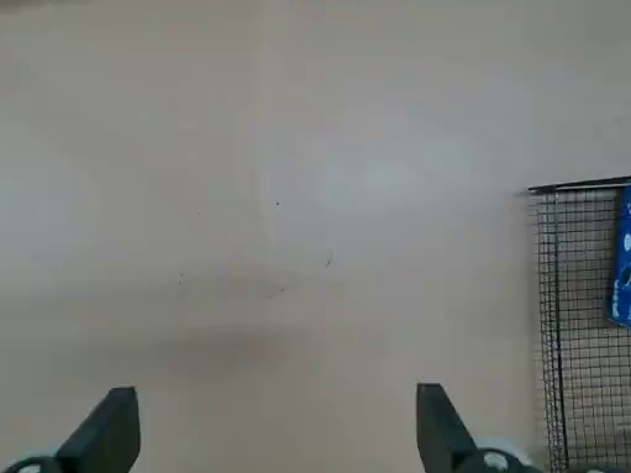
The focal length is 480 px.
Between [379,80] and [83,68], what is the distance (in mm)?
385

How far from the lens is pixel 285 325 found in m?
0.620

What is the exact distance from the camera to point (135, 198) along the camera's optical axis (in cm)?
61.3

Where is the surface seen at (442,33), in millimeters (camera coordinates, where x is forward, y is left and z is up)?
(609, -164, 261)

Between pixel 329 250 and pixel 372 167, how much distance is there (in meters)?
0.120

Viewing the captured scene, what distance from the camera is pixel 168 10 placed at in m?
0.605

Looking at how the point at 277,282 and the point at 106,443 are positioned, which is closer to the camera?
the point at 106,443

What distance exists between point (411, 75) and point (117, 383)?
0.551 m

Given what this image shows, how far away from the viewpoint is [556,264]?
2.036 feet

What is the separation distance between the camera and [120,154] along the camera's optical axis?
611 mm

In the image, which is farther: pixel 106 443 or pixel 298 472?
pixel 298 472

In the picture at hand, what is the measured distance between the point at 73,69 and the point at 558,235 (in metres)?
0.665

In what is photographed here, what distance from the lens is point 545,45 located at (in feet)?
2.002

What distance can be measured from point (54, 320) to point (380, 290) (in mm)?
426

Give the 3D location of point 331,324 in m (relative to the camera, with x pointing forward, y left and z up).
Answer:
(0.621, -0.020, -0.113)

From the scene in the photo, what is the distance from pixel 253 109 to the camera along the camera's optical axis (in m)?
0.610

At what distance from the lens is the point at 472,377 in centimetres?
62.5

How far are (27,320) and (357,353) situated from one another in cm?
43.2

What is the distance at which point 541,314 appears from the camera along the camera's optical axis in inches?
24.52

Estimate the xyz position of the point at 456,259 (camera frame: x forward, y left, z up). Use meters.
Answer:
(0.620, -0.181, -0.030)
